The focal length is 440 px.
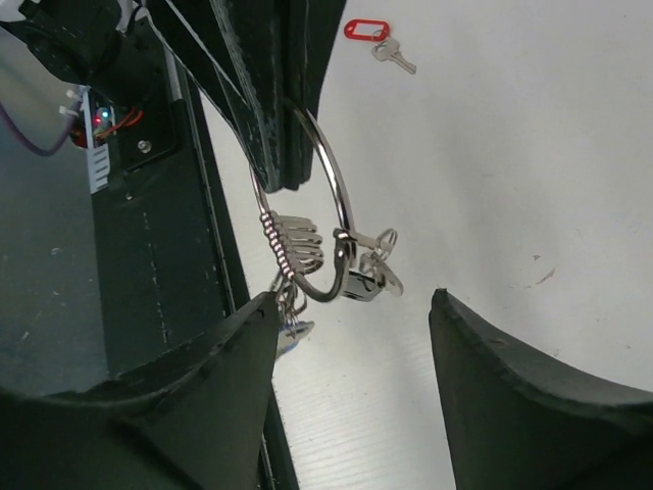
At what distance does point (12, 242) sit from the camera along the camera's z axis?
1.690ft

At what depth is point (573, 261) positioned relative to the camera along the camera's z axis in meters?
0.314

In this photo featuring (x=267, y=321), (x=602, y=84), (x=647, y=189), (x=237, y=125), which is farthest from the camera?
(x=602, y=84)

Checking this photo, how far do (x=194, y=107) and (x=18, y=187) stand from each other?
238 millimetres

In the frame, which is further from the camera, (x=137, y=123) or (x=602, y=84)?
(x=137, y=123)

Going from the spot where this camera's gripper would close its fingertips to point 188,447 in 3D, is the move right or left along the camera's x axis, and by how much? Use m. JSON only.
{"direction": "left", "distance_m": 0.031}

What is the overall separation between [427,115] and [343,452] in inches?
11.37

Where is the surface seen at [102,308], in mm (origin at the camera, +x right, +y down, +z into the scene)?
(-218, 62, 444)

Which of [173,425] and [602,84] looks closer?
[173,425]

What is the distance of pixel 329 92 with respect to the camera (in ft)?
1.414

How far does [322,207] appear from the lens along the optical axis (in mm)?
396

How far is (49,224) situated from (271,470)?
1.197ft

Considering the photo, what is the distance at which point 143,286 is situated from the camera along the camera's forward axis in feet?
1.429

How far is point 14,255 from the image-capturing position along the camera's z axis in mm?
508

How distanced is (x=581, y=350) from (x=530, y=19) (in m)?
0.290

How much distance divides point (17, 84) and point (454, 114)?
22.25 inches

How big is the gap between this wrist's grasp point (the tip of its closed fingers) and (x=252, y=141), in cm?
7.0

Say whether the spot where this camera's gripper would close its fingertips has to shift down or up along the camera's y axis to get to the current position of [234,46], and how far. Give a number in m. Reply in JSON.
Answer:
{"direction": "up", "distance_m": 0.076}

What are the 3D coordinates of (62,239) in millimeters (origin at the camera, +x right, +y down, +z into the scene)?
(-282, -6, 491)

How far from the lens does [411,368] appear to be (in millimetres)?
331

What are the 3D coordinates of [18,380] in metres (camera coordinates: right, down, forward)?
(-0.304, 0.134, 0.455)

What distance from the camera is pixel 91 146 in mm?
516

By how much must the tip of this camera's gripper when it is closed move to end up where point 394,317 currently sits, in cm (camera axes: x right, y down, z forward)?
(4.5, 3.9, 19.7)

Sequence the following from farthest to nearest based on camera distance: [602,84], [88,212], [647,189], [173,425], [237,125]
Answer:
[88,212]
[602,84]
[647,189]
[237,125]
[173,425]

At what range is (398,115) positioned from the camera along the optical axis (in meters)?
0.398

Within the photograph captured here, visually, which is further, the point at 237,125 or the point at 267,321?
the point at 237,125

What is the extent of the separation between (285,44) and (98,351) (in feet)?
1.296
